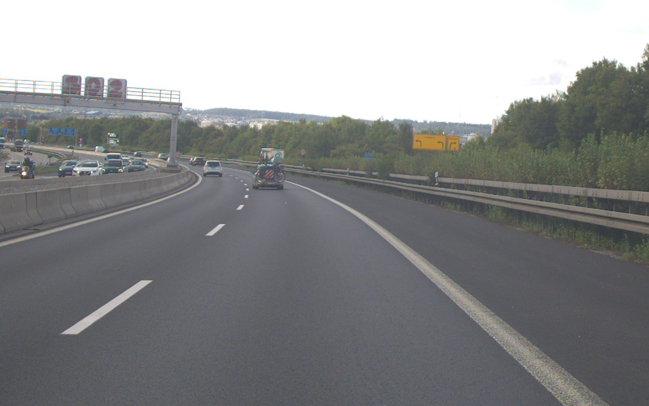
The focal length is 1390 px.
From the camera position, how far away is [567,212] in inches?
1297

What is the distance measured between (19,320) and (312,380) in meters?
4.67

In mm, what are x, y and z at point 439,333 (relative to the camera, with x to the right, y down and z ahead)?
(1056, 1193, 12779)

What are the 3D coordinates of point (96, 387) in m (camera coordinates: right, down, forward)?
(-1.55, 1.24, 9.47)

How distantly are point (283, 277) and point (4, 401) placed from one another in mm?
10004

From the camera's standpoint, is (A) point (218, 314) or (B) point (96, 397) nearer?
(B) point (96, 397)

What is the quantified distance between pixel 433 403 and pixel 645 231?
18.6 metres

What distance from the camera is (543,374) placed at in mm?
10306

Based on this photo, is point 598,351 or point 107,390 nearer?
point 107,390

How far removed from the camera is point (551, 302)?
15.7 metres

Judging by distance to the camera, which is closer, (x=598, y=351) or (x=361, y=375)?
(x=361, y=375)

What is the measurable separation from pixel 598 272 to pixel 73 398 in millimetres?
12177

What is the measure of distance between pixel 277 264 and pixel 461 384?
11.6m

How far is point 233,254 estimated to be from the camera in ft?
77.6

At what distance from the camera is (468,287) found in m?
17.6

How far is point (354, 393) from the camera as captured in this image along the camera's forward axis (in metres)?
9.41

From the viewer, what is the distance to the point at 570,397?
921cm

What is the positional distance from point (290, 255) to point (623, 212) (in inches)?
285

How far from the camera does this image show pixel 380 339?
1227cm

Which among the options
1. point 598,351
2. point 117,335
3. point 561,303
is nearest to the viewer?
point 598,351

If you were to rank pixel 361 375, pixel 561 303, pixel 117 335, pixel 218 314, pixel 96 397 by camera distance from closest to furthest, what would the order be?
pixel 96 397
pixel 361 375
pixel 117 335
pixel 218 314
pixel 561 303

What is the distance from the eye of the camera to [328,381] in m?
9.99

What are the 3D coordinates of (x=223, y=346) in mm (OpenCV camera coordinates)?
(-846, 1189, 11615)
